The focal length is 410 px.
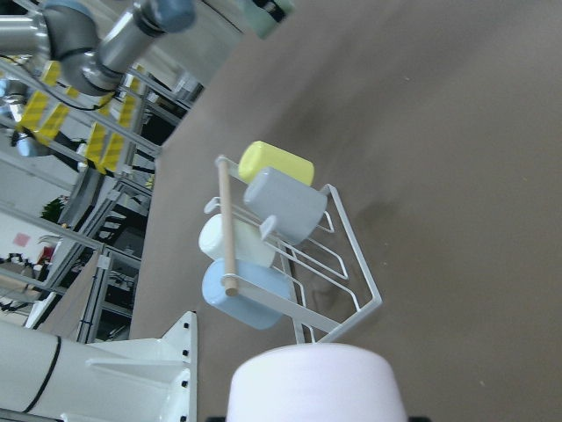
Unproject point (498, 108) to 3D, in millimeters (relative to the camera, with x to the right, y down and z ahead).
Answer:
(247, -115, 463)

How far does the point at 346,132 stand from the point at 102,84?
19.91 inches

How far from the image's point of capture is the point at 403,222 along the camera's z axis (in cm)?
49.7

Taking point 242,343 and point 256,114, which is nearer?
point 242,343

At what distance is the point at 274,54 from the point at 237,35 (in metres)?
0.947

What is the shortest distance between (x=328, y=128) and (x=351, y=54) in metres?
0.180

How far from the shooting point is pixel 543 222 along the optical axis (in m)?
0.367

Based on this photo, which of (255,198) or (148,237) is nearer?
(255,198)

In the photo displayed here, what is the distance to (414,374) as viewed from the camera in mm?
399

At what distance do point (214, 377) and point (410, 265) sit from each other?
39.3cm

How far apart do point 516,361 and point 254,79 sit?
1060 millimetres

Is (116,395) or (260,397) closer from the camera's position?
(260,397)

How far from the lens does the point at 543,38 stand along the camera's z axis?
0.456 m

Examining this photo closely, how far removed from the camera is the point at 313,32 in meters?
1.011

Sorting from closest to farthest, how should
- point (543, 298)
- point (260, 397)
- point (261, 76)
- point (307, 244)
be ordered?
point (260, 397) < point (543, 298) < point (307, 244) < point (261, 76)

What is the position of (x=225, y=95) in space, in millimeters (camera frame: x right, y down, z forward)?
(-196, -393, 1397)

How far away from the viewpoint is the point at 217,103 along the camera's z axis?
143.3cm

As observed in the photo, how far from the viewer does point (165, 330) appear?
0.904 m

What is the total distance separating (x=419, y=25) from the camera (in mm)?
662

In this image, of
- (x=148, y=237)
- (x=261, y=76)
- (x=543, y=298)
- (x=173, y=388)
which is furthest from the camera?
(x=148, y=237)

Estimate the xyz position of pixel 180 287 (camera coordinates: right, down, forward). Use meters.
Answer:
(-0.237, 0.180, 0.947)

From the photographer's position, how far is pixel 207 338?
2.439ft

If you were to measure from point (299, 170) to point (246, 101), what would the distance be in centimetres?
69.8
